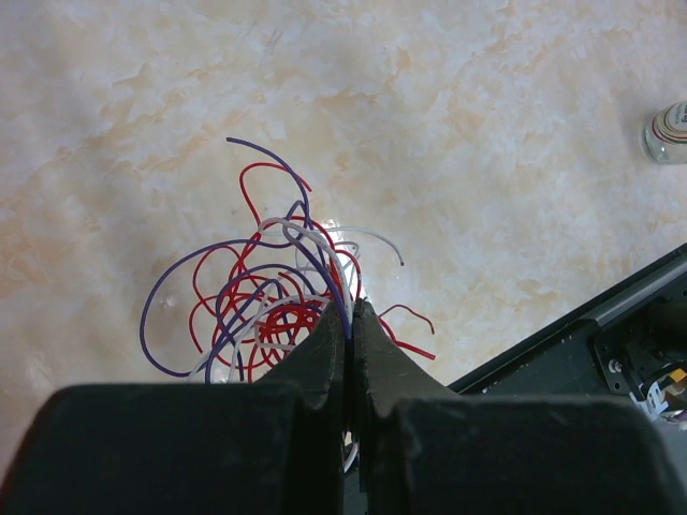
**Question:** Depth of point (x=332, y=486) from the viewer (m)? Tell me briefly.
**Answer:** Estimated at 0.067 m.

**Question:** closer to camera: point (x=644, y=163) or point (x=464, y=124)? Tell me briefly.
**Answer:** Point (x=464, y=124) is nearer the lens.

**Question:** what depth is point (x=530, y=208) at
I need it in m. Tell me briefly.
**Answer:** Estimated at 0.405 m.

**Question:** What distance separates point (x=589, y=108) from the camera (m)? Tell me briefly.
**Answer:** The depth is 0.444 m.

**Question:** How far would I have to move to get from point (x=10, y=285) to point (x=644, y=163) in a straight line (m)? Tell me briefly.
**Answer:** 0.596 m

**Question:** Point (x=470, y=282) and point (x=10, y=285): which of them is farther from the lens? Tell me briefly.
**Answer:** Point (x=470, y=282) is the more distant one.

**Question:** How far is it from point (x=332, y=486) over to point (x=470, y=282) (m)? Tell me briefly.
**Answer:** Just about 0.327 m.

